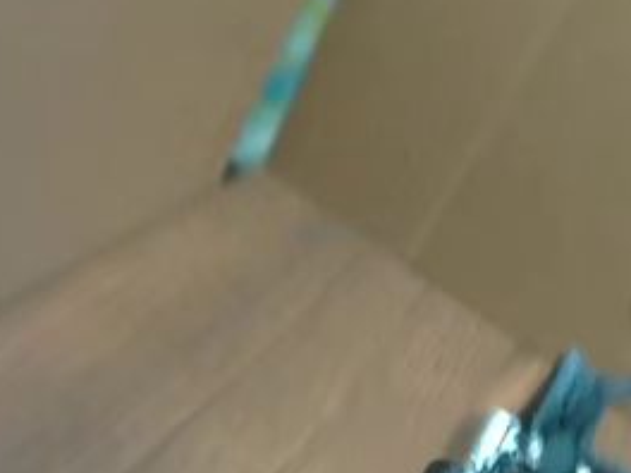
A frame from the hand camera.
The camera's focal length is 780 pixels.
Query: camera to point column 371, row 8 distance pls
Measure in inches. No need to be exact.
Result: Roughly 32 in.
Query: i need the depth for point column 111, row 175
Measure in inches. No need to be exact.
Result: Roughly 28 in.
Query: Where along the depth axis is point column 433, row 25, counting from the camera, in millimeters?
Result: Roughly 789 mm.
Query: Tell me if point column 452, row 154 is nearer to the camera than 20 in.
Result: No.
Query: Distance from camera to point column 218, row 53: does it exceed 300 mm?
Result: Yes.
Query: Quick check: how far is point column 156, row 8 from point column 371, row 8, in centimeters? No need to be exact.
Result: Roughly 28 cm.
